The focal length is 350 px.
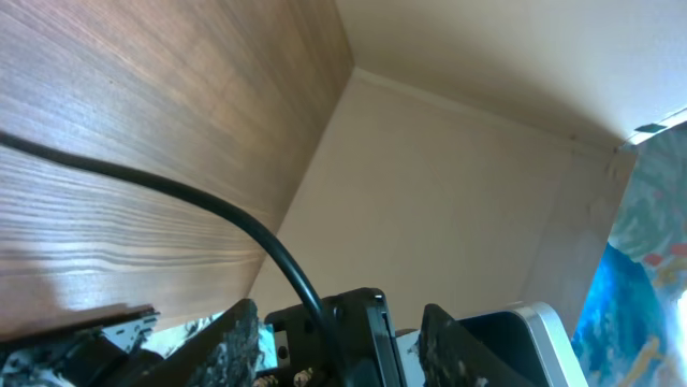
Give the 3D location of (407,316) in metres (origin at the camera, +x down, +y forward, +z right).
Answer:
(0.321, 0.913, 0.166)

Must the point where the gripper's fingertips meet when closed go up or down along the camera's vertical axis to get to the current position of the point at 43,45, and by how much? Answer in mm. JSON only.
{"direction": "up", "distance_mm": 174}

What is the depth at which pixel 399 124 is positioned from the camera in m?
0.983

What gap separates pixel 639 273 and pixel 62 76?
9.227 feet

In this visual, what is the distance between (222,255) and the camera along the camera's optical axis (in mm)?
781

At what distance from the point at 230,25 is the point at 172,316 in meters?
0.555

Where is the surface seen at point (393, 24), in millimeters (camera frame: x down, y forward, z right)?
(-376, 767, 109)

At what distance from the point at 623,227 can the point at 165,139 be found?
8.704ft

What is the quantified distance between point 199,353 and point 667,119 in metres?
0.960

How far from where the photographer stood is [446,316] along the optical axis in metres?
0.080

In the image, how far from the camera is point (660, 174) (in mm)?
2202

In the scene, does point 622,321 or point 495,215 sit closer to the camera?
point 495,215

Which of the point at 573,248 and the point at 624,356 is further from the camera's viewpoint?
the point at 624,356

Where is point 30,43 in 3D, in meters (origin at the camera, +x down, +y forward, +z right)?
(-0.138, 0.315, -0.287)

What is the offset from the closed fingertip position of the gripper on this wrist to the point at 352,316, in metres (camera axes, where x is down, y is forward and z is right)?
(0.017, 0.050, 0.004)

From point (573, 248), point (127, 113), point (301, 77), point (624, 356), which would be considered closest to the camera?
point (127, 113)

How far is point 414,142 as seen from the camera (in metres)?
0.968

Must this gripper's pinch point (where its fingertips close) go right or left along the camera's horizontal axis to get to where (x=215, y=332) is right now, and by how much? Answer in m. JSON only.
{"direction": "left", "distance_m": 0.026}

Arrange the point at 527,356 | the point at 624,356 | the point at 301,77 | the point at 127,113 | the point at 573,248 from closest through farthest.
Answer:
the point at 527,356 < the point at 127,113 < the point at 301,77 < the point at 573,248 < the point at 624,356

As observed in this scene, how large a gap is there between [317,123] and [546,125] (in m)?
0.606

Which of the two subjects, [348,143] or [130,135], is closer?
[130,135]

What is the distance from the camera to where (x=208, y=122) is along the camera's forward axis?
0.567 meters

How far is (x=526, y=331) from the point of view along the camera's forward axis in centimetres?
11.1

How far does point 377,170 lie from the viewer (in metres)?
0.979

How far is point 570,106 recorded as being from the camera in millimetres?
793

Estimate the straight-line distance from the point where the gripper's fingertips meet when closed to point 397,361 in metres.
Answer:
0.066

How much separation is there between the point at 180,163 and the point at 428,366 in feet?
1.800
